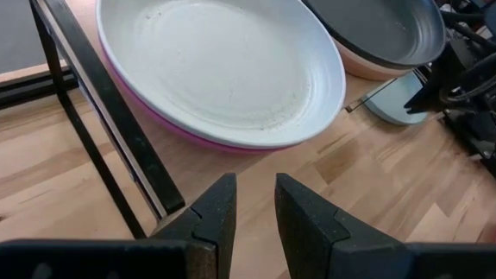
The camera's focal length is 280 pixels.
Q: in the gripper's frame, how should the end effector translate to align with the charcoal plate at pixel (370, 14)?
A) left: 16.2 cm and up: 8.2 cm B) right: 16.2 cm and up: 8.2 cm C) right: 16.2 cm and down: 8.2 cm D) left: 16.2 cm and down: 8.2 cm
B) right: 16.2 cm and up: 8.2 cm

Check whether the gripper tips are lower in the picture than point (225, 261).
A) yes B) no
B) no

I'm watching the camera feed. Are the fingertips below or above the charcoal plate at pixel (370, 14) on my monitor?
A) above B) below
B) below

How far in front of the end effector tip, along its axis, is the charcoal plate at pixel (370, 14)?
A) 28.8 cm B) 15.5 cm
A) 28.8 cm

